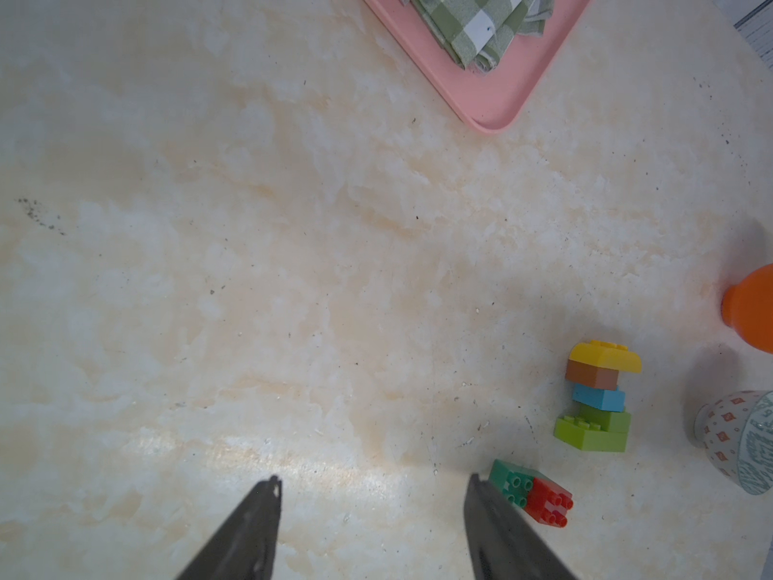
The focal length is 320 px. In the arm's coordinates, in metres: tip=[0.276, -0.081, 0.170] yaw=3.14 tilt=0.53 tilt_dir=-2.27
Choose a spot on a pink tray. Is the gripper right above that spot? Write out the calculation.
Pink tray: pixel (492, 100)
Where the gripper would land: (291, 364)
Offset right in the picture ~ 0.168 m
Offset up in the picture ~ 0.198 m
Picture right, in the arm's axes = (cos(yaw), sin(yaw)) = (cos(3.14), sin(3.14)) = (-1.000, 0.002)
Picture up, in the arm's axes = (-sin(yaw), cos(yaw)) = (-0.002, -1.000)
Move = offset right * picture right + offset up * picture up = 0.168 * (-1.000, 0.002) + 0.198 * (-0.002, -1.000) = (-0.168, -0.198) m
New position = tip + move = (0.276, -0.081) + (-0.168, -0.198) = (0.108, -0.279) m
Length of the move = sqrt((-0.168)**2 + (-0.198)**2) = 0.260 m
Lined up (within 0.02 m)? 0.260 >= 0.02, so no
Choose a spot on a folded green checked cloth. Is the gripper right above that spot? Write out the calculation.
Folded green checked cloth: pixel (477, 30)
Where the gripper would land: (291, 364)
Offset right in the picture ~ 0.141 m
Offset up in the picture ~ 0.237 m
Picture right, in the arm's axes = (cos(yaw), sin(yaw)) = (cos(3.14), sin(3.14)) = (-1.000, 0.002)
Picture up, in the arm's axes = (-sin(yaw), cos(yaw)) = (-0.002, -1.000)
Move = offset right * picture right + offset up * picture up = 0.141 * (-1.000, 0.002) + 0.237 * (-0.002, -1.000) = (-0.141, -0.237) m
New position = tip + move = (0.276, -0.081) + (-0.141, -0.237) = (0.135, -0.318) m
Length of the move = sqrt((-0.141)**2 + (-0.237)**2) = 0.276 m
Lined up (within 0.02 m)? 0.276 >= 0.02, so no
